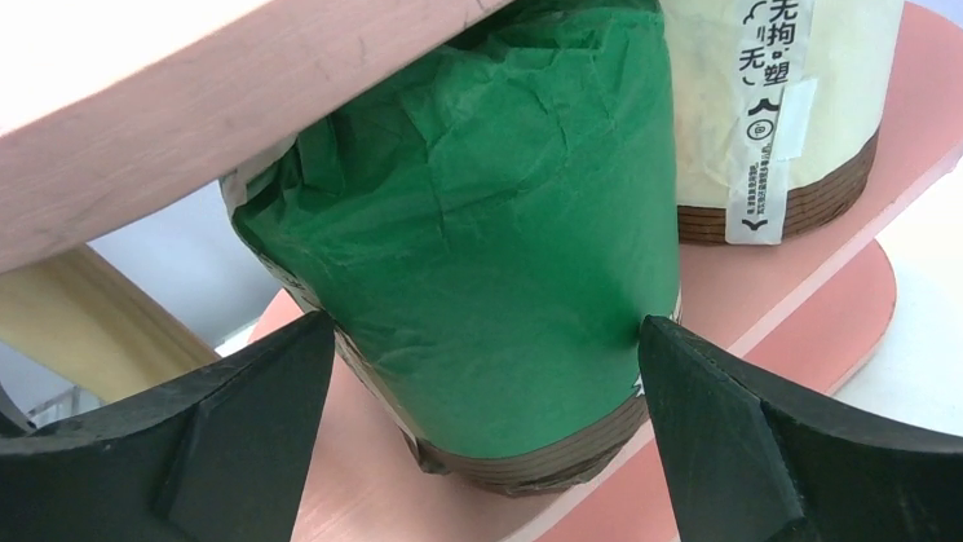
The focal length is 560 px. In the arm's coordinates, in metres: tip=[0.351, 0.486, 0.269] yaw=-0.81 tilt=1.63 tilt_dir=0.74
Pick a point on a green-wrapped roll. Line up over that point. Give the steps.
Green-wrapped roll: at (458, 215)
Going straight down, the gripper lands at: (486, 327)
Offset right in the image ≈ 0.010 m, ignoring height (the point only appears left of the landing spot because of the viewpoint)
Offset up in the image ≈ -0.013 m, ignoring height (the point only appears above the landing spot because of the viewpoint)
Image right, in the arm's axes = (cos(yaw), sin(yaw)) = (cos(-0.81), sin(-0.81)) = (0.689, -0.724)
Image up, in the arm's axes = (-sin(yaw), cos(yaw)) = (0.724, 0.689)
Move = offset right · image right + offset up · image up = 0.010 · (0.689, -0.724) + (-0.013) · (0.724, 0.689) = (-0.003, -0.016) m
Goal = tip + move = (0.351, 0.486) + (-0.003, -0.016) = (0.348, 0.470) m
Distance to move = √((-0.003)² + (-0.016)²) = 0.016 m
Lined up already (within 0.02 m)? 0.016 < 0.02, so yes
